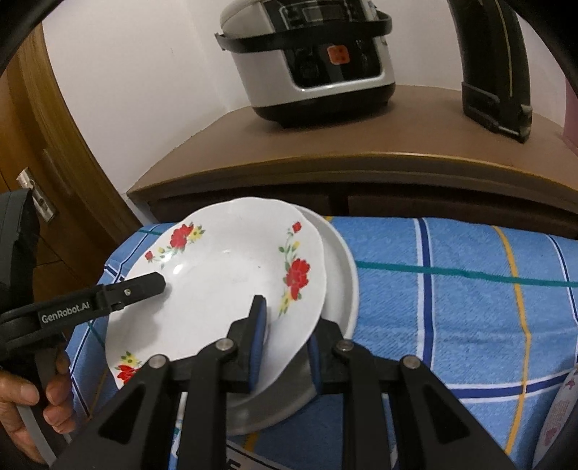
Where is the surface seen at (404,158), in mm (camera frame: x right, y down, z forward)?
(97, -70, 145)

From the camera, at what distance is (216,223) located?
0.189 meters

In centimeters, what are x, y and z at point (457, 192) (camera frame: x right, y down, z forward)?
(15.3, -4.9, 14.5)

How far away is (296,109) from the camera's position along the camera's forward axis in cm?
21.4

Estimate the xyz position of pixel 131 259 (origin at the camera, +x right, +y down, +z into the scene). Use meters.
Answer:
(-0.196, 0.015, 0.241)

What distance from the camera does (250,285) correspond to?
154 millimetres

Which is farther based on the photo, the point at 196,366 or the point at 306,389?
the point at 306,389

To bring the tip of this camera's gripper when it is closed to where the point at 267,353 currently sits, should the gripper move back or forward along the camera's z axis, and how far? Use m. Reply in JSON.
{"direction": "back", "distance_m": 0.031}

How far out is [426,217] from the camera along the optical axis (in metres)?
0.171

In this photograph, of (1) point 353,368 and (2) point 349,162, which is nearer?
(1) point 353,368

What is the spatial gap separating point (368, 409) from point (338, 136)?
0.218 metres

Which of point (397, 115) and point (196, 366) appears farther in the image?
point (397, 115)

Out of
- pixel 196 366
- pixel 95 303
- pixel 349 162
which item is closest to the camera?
pixel 196 366

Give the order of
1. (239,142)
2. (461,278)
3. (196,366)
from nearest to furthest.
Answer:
1. (196,366)
2. (461,278)
3. (239,142)

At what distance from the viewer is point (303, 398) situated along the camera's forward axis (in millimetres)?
92

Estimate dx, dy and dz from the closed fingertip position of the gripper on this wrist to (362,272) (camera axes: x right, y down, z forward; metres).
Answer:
(0.052, -0.020, 0.012)

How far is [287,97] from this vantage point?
0.657 ft

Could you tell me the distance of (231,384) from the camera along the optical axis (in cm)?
6.4

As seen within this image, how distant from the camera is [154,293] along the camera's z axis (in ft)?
0.495

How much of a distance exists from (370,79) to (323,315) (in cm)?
23.7

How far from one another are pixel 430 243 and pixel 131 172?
1.529 feet

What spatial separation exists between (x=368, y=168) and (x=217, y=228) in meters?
0.138

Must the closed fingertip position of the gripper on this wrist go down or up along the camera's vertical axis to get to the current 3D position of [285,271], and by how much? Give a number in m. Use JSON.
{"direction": "up", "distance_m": 0.022}

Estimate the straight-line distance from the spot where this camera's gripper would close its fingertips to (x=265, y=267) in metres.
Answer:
0.039

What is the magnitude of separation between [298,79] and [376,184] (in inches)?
5.31

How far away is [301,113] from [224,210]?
0.470ft

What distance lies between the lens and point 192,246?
7.51 inches
